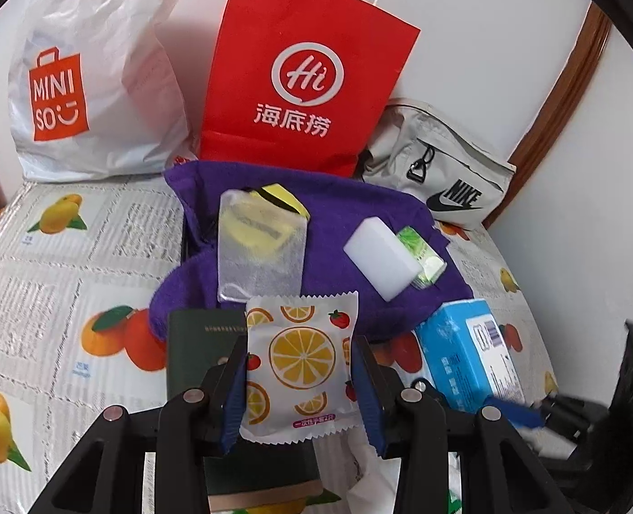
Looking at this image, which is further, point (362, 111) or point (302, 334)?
point (362, 111)

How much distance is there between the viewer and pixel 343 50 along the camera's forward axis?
10.15 inches

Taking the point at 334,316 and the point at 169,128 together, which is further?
the point at 169,128

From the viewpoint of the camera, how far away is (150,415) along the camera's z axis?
0.210 ft

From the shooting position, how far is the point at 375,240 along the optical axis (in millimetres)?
288

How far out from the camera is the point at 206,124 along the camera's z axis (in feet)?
1.01

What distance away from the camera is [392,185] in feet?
1.39

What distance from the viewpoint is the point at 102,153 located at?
8.66 inches

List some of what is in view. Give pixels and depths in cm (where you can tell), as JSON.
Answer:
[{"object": "white Miniso bag", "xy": [94, 72]}, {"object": "grey Nike pouch", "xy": [437, 167], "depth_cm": 40.2}, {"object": "white sponge block", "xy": [381, 255], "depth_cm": 28.7}, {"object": "green tissue pack", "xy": [423, 255]}, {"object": "purple towel", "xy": [328, 260], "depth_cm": 30.6}, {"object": "dark green booklet", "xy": [202, 352], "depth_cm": 13.9}]

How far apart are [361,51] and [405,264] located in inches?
10.02

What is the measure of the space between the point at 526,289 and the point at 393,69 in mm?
624

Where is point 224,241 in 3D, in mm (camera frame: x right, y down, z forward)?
(-77, -13, 225)

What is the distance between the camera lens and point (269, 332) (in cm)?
11.1

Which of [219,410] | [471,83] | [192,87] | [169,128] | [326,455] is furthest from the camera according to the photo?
[471,83]

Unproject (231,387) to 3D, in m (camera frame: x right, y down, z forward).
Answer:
(-0.026, 0.040, 0.076)

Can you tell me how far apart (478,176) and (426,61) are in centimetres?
23.3

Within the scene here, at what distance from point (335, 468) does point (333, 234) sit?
253mm

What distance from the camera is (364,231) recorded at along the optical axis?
0.29 m
